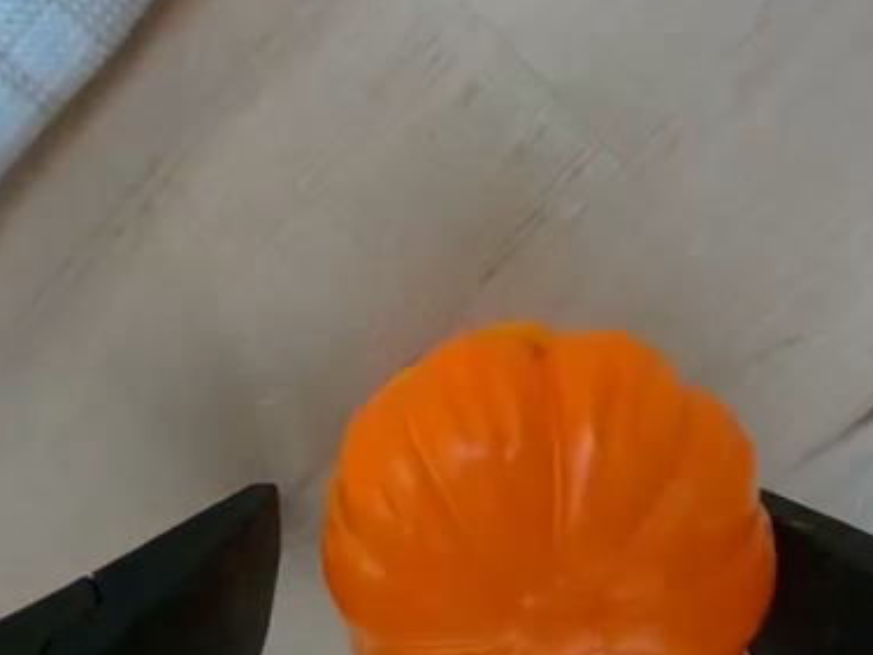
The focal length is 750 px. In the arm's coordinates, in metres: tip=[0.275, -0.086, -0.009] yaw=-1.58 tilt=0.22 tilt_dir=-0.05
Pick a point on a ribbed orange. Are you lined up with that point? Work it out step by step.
Ribbed orange: pixel (544, 537)
Spot straight below the gripper: (480, 514)
Offset right in the picture: about 0.003 m
Offset up in the picture: about 0.009 m, ignoring height (the point only appears below the landing spot because of the viewpoint)
Picture right, in the arm's axes = (cos(yaw), sin(yaw)) = (cos(-1.58), sin(-1.58)) = (-0.009, -1.000)
Picture up, in the arm's axes = (-sin(yaw), cos(yaw)) = (1.000, -0.009)
Move = offset right * picture right + offset up * picture up = 0.003 * (-0.009, -1.000) + 0.009 * (1.000, -0.009) = (0.009, -0.003) m
New position = tip + move = (0.275, -0.086) + (0.009, -0.003) = (0.284, -0.089) m
Distance to move = sqrt(0.009^2 + (-0.003)^2) = 0.009 m
Lined up (within 0.02 m)? 0.009 < 0.02, so yes
